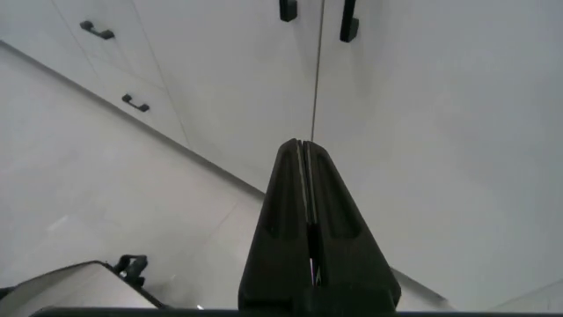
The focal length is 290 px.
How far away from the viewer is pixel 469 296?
1.772ft

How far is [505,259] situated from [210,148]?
633 millimetres

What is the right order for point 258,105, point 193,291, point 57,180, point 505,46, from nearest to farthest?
point 505,46 → point 258,105 → point 193,291 → point 57,180

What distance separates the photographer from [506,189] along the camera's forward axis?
354 millimetres

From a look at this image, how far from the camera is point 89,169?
977 mm

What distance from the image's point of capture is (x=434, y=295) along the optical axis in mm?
698

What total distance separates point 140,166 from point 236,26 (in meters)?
0.719

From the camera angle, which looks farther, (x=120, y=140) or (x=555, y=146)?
(x=120, y=140)

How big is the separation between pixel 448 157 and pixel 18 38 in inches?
59.94

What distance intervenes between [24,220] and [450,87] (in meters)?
1.137

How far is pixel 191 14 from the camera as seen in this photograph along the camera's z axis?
0.467 metres

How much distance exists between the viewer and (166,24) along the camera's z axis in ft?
1.712

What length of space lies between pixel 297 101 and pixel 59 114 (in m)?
1.154

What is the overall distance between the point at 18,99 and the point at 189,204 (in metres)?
0.977

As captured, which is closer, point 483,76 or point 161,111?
point 483,76

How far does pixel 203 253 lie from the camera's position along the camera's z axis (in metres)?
0.780

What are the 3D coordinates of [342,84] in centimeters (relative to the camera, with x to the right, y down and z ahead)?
(8.6, -9.6, 39.1)

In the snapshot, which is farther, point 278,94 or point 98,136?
point 98,136

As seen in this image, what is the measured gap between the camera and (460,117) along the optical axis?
32.7cm

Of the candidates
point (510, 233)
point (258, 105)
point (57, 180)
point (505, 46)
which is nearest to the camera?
point (505, 46)

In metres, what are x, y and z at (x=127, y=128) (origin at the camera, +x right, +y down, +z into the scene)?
(-0.575, -0.106, 1.095)

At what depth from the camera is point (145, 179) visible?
3.100 ft

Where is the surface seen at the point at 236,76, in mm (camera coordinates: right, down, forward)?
(-74, -138, 500)
